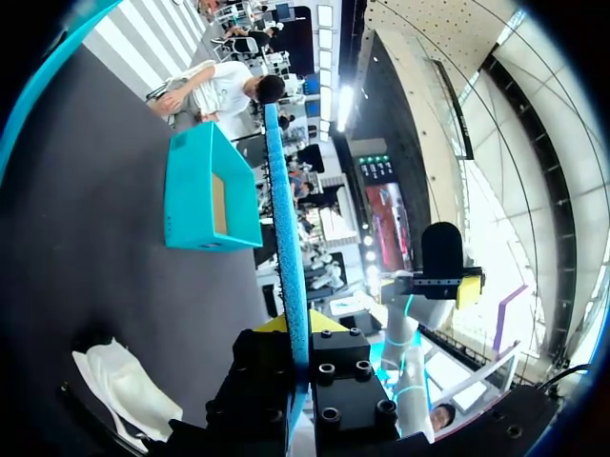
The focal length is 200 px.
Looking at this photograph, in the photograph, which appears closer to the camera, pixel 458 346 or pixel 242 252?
pixel 242 252

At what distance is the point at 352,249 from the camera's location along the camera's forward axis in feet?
19.840

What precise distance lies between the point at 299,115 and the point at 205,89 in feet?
17.203

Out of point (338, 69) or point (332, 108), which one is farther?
point (332, 108)

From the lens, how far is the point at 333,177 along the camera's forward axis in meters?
6.192

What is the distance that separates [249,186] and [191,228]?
417 millimetres

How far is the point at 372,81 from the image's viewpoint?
5.026m

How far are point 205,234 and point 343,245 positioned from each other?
5.891 meters

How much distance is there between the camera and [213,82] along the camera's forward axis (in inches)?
37.83

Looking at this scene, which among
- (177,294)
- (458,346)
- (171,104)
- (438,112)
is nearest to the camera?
(177,294)

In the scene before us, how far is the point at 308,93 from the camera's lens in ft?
17.389

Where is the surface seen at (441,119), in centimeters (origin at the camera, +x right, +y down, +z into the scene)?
(371.9, -305.2, 381.8)

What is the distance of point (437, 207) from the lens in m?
4.332

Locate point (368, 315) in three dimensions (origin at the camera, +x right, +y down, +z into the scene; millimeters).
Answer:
(2014, 2555, 5646)

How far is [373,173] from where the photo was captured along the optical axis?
19.695ft

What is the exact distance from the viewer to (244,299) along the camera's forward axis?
79.2 centimetres

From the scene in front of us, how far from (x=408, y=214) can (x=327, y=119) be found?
13.420 ft

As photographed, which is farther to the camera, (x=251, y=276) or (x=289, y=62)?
(x=289, y=62)

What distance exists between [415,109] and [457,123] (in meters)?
1.242

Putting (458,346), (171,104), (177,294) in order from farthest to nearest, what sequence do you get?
(458,346) > (171,104) > (177,294)

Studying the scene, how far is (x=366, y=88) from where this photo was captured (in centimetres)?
528.4

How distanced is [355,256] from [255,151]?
15.902 feet

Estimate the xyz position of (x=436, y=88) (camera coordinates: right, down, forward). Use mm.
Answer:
(3708, -4052, 3586)
